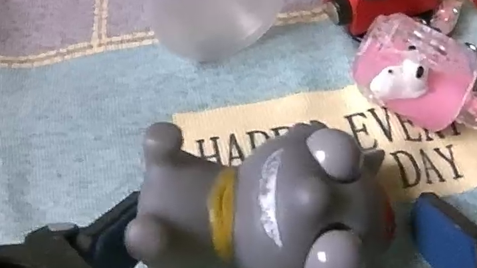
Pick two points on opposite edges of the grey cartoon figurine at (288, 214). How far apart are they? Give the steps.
Physical size ~ 6.9 cm
Edges: (143, 179), (389, 239)
Apparent size = sqrt((389 - 143)**2 + (239 - 179)**2) = 253 px
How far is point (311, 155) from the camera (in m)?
0.130
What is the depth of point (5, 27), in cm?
20.8
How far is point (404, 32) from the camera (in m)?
0.167
